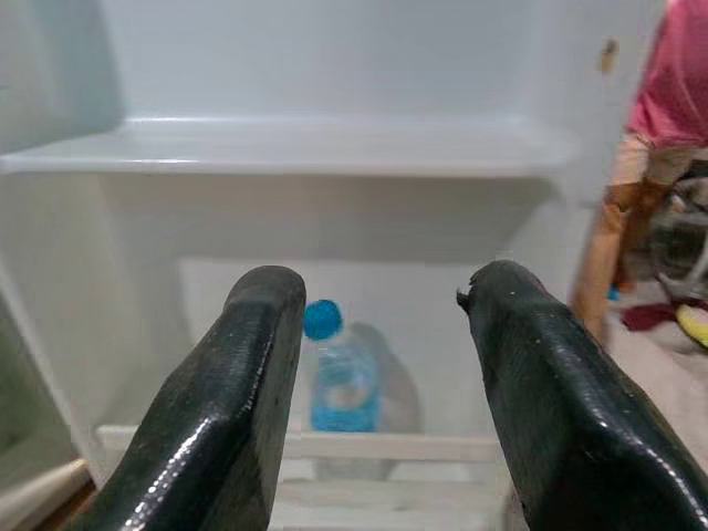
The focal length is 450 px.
**Question:** How far off is the surface at (556, 222) from whoever took this picture?
**Answer:** Approximately 24 centimetres.

**Question:** How far from the bottle at (345, 382) is the surface at (393, 345)?
**Answer:** Approximately 5 centimetres.

**Question:** Depth to the surface at (384, 112), please.
**Answer:** Approximately 26 centimetres.

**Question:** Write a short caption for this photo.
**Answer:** A gripper with two dark, shiny fingers reaches toward a plastic bottle inside a white shelved compartment.

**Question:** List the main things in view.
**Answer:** Gripper fingers, bottle, white shelves, pink cloth

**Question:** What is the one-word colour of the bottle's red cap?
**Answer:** Blue

**Question:** If I'm looking through this camera, how far away is the bottle at (345, 382)?
**Answer:** Approximately 31 centimetres.

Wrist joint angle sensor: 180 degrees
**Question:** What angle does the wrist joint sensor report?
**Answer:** The wrist joint sensor reports an angle of 180 degrees.

